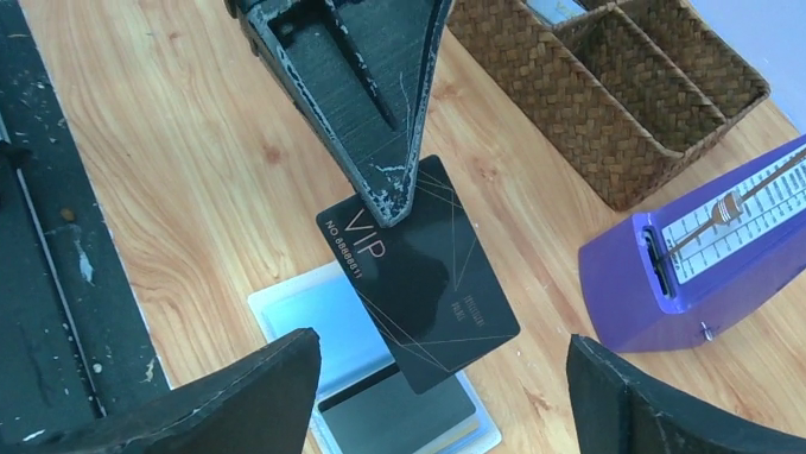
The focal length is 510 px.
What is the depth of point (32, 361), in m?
0.28
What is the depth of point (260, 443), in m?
0.11
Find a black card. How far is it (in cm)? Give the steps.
Location: (416, 264)
Edges: (364, 306), (479, 244)
Span in the image = √((479 − 364)² + (306 − 244)²) = 131 px
Real span ≈ 5.3 cm
Depth = focal length × real span / span in the image = 510 × 5.3 / 131 = 20.6 cm
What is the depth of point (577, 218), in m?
0.44
